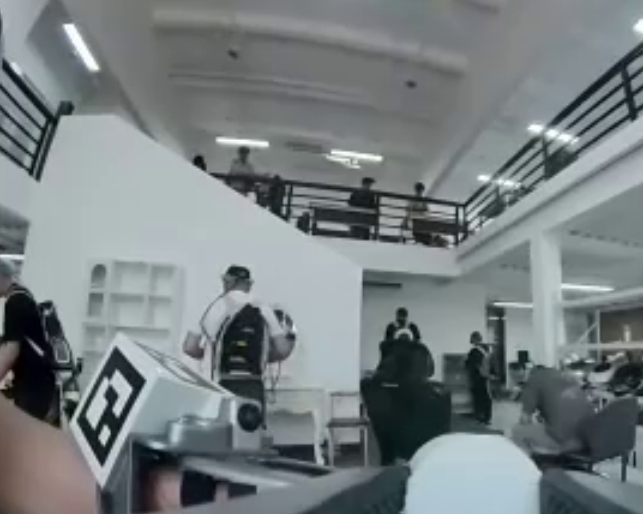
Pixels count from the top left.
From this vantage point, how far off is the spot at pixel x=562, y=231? 122.7 inches, roughly.
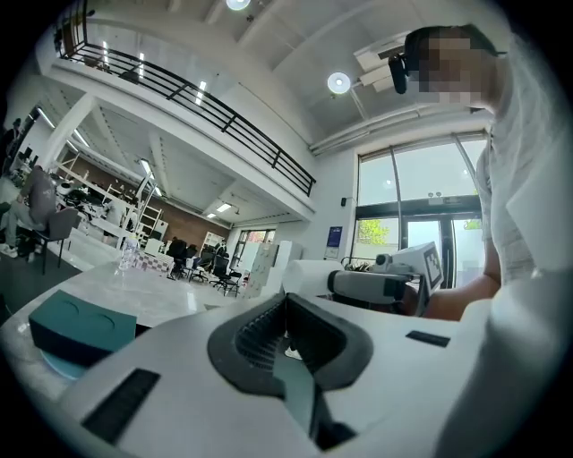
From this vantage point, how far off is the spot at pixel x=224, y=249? 188.5 inches, roughly.
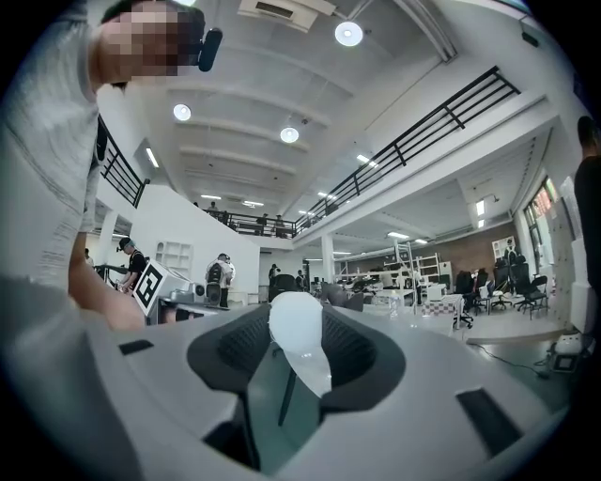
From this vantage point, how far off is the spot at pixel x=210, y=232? 142.1 inches, roughly.
